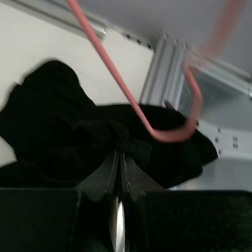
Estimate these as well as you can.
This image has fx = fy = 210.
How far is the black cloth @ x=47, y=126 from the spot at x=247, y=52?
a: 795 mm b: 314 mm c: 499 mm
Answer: c
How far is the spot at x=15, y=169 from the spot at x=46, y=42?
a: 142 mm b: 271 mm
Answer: b
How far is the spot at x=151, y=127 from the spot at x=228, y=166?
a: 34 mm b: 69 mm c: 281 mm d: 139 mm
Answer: c
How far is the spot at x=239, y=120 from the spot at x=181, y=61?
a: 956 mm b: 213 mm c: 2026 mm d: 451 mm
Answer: b
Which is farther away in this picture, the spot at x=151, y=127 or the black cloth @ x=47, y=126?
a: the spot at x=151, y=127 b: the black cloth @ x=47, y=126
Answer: b
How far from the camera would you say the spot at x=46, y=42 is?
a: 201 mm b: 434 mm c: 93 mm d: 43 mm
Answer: b
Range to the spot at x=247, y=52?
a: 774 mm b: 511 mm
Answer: b
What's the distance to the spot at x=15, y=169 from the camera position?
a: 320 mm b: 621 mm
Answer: a
